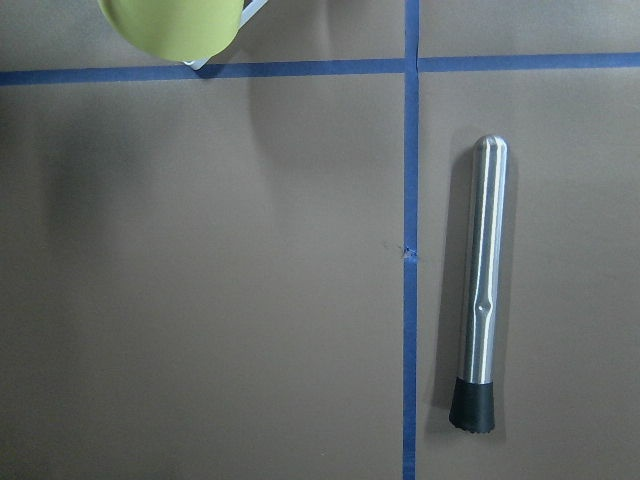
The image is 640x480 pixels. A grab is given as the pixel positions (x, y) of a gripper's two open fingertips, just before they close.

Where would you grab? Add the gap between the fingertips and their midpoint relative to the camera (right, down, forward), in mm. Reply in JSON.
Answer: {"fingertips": [[447, 280], [508, 285]], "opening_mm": 44, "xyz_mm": [114, 29, 337]}

